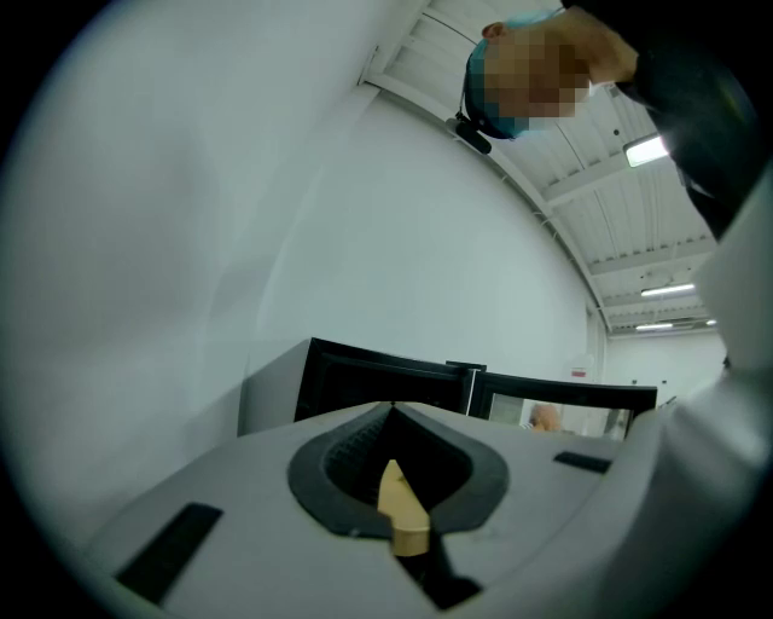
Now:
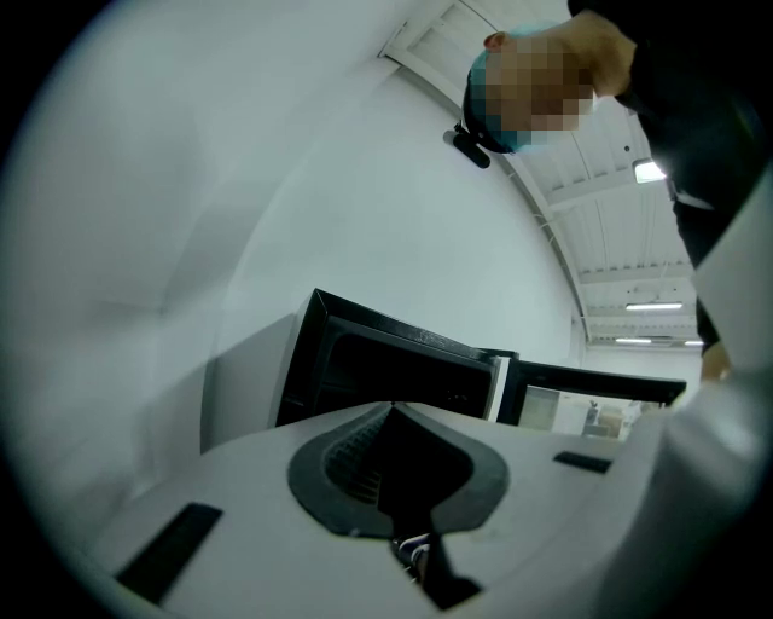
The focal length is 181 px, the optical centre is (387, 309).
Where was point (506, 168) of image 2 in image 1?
[498, 171]
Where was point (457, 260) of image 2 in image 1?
[450, 275]
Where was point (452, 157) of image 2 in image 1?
[441, 173]
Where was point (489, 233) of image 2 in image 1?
[484, 242]
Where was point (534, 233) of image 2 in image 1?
[536, 231]
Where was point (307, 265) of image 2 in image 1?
[316, 299]
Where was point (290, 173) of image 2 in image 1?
[293, 222]
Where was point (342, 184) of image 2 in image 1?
[338, 224]
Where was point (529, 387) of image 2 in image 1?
[495, 395]
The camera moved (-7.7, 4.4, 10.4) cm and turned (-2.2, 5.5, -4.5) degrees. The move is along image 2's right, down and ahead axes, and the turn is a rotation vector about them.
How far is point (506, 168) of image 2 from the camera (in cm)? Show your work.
In image 1: (498, 171)
Lens distortion: too large to triangulate
Estimated depth ≈ 145.6 cm
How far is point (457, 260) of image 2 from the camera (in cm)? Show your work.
In image 1: (450, 275)
Lens distortion: small
Without the rotation = (450, 275) rotated by (2.2, -5.5, 4.5) degrees = (434, 273)
Disparity in x = 434 − 457 = -23 px
Pixels from centre = 434 − 387 = 47 px
Depth = (focal length × move right − pixels from centre × move ahead) ÷ disparity = (181 × (-7.7) − 47 × 10.4) ÷ (-23) = (-1393.7 − 488.8) ÷ (-23) = -1882.5 ÷ (-23) = 81.8 cm
